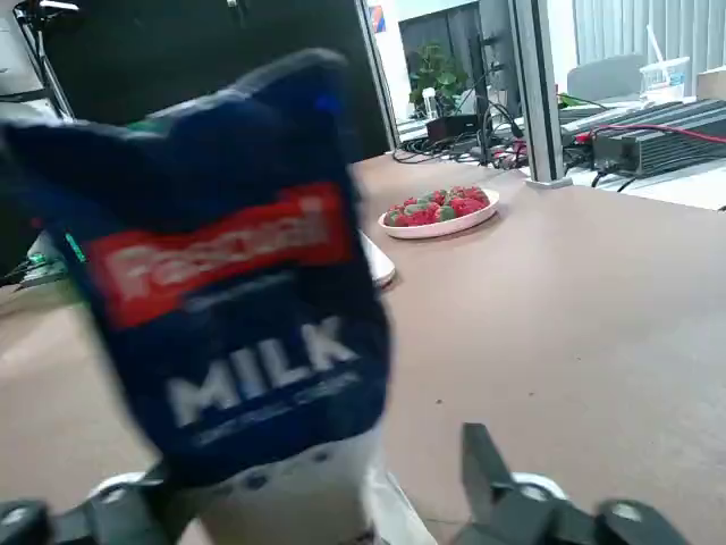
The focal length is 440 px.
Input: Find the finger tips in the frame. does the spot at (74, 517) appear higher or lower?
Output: lower
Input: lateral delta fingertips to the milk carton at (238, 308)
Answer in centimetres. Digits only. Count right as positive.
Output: -1.8
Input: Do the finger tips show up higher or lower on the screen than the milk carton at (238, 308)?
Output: lower
